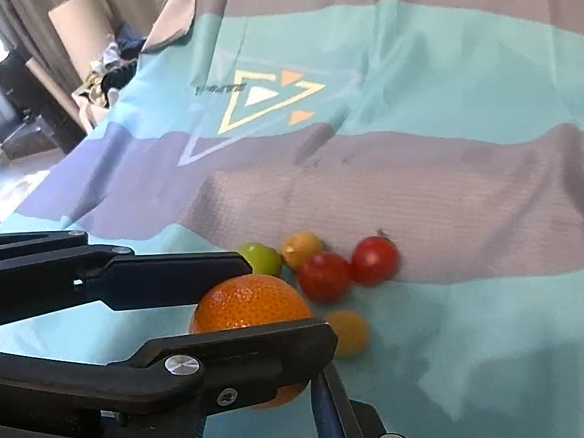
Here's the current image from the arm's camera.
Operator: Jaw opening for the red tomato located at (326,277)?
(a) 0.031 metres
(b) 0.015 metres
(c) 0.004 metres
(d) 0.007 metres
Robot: (a) 0.031 metres
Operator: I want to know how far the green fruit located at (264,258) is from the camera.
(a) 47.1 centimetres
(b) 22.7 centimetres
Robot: (b) 22.7 centimetres
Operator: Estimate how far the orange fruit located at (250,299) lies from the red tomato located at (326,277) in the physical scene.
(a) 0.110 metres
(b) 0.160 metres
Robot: (a) 0.110 metres
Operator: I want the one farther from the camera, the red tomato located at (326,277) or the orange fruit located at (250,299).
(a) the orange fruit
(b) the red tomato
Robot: (b) the red tomato
